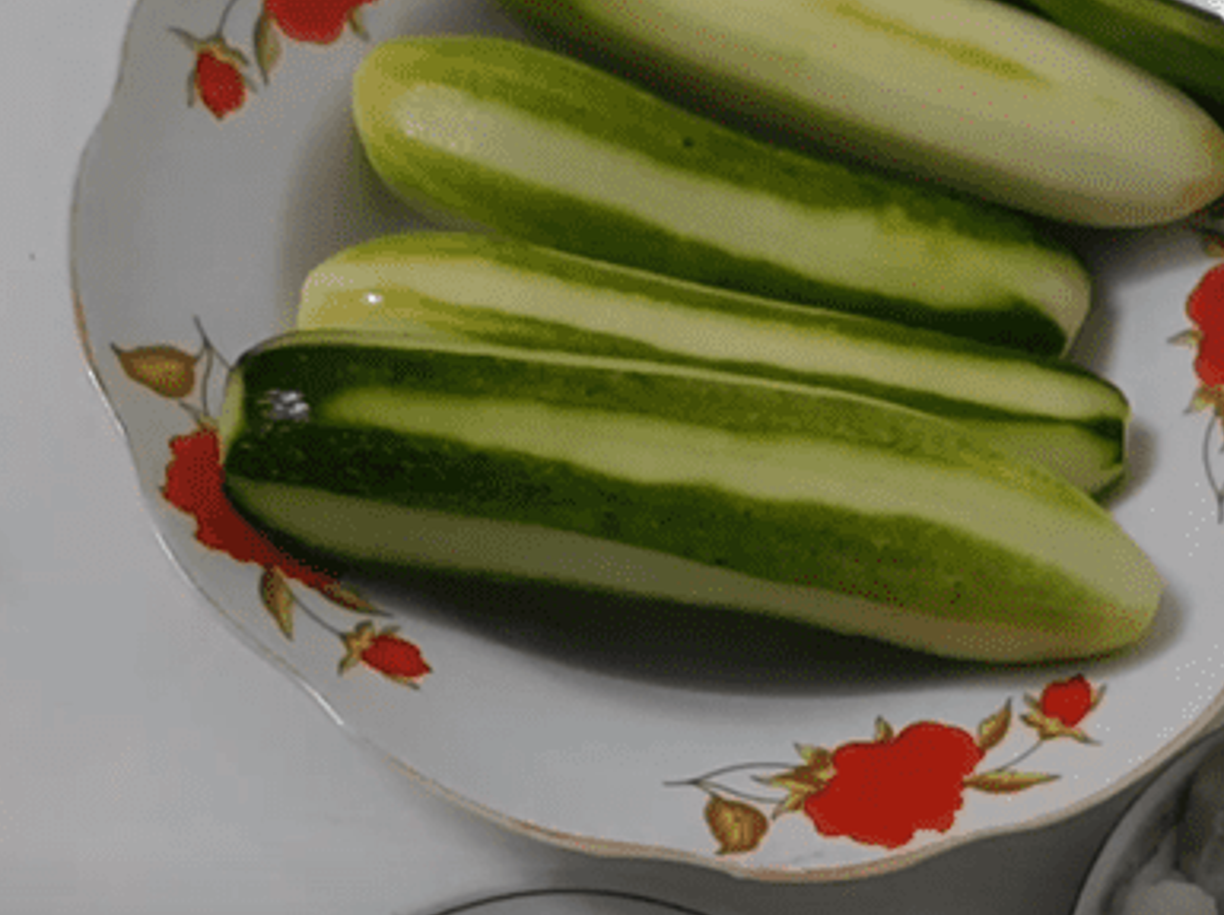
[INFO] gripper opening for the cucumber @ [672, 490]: 3.9 centimeters
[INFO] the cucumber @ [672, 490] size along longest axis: 16.4 centimeters
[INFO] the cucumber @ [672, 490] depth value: 33.7 centimeters
